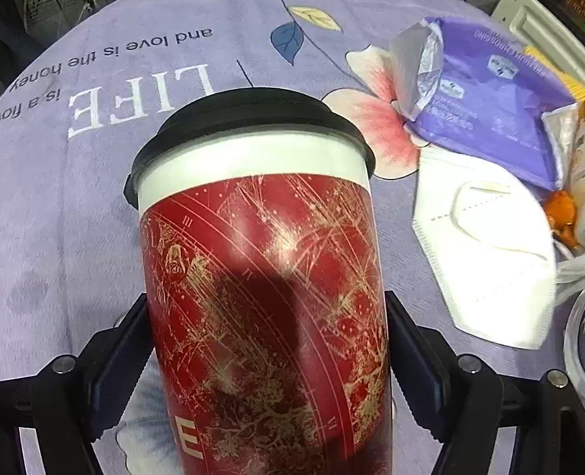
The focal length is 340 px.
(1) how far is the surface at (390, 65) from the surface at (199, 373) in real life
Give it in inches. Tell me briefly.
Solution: Roughly 10.0 in.
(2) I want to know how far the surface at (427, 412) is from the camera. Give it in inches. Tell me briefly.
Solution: The camera is 2.8 in from the surface at (427, 412).
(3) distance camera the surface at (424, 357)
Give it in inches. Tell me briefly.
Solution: I'd estimate 3.1 in.
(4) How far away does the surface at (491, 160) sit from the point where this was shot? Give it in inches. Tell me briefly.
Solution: 8.2 in from the camera.
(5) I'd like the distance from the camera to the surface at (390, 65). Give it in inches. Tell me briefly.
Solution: Estimated at 9.3 in.
